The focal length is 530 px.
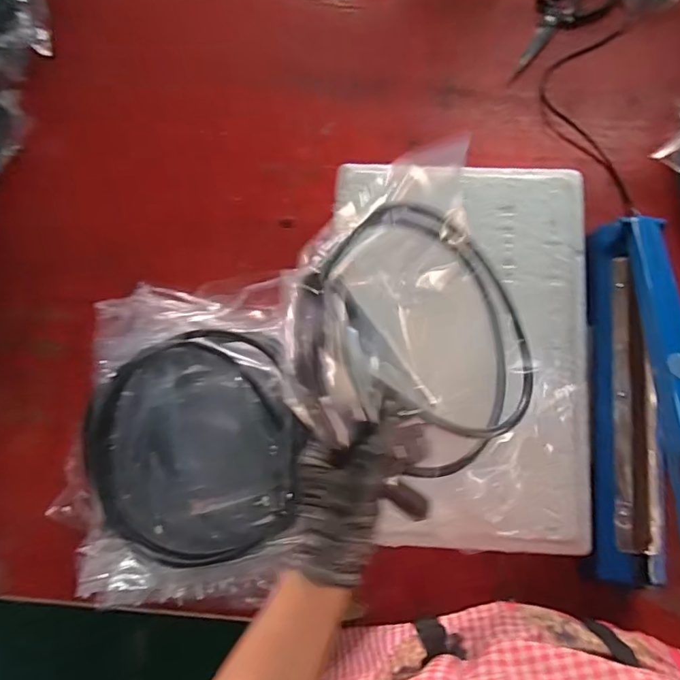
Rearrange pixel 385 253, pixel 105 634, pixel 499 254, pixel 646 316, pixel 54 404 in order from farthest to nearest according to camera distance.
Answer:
1. pixel 105 634
2. pixel 54 404
3. pixel 499 254
4. pixel 646 316
5. pixel 385 253

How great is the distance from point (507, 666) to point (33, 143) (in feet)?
2.562

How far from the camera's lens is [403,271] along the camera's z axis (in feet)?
1.373

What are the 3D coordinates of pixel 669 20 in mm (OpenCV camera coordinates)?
(451, -433, 696)

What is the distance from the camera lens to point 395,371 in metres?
0.402

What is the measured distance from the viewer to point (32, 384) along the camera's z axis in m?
0.648

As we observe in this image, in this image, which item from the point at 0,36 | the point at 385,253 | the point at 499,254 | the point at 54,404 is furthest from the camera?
the point at 0,36

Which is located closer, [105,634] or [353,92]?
[353,92]

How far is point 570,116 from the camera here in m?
0.688

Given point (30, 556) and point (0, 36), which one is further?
point (0, 36)

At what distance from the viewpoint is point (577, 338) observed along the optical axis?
1.813 ft

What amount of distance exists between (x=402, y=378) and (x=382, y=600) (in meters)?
0.304

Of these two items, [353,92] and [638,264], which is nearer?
[638,264]

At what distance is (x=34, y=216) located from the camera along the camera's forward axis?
0.691 metres

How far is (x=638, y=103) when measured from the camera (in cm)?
68.5

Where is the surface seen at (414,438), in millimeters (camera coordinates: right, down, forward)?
(61, 78, 411)

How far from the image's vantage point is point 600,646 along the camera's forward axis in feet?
1.259

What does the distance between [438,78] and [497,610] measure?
25.61 inches

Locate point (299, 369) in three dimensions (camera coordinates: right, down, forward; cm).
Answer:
(-2.5, 2.1, 36.1)

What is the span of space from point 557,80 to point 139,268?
59.8 cm

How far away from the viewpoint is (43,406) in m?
0.646

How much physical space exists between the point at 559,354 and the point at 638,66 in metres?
0.443

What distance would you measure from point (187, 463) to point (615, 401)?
17.77 inches
